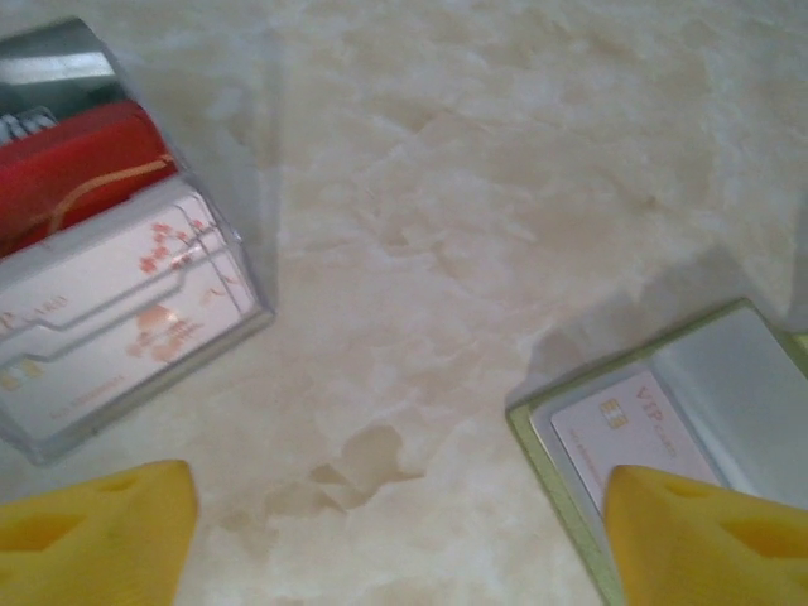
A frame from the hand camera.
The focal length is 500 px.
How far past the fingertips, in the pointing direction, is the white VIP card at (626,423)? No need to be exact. Roughly 10 cm
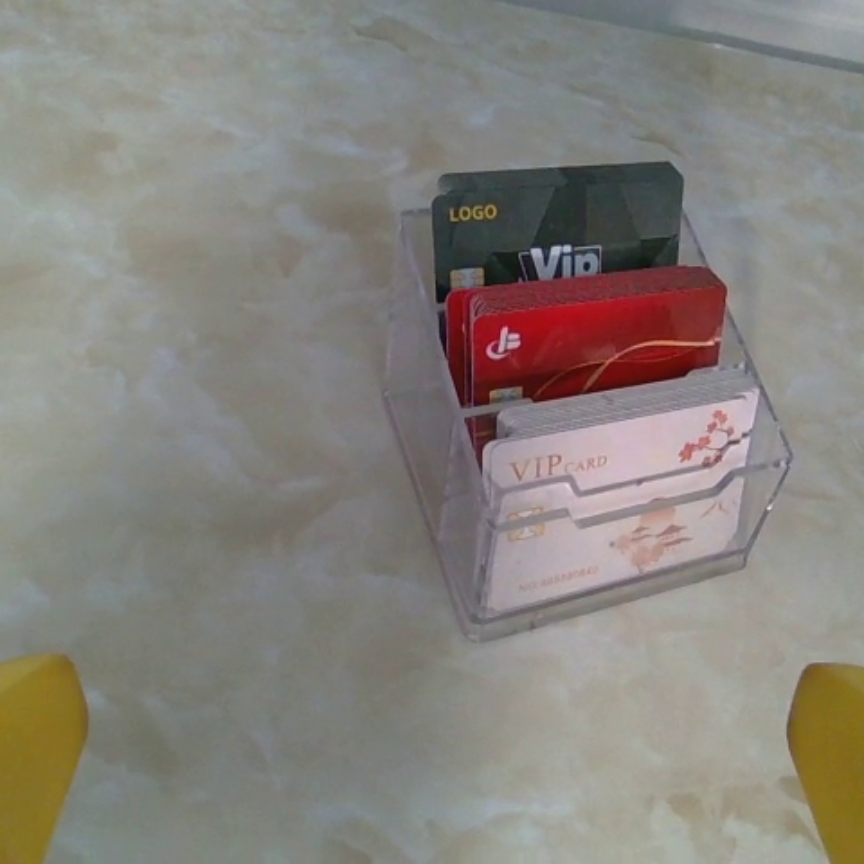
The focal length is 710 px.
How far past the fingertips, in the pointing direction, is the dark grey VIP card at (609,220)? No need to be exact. Roughly 17 cm
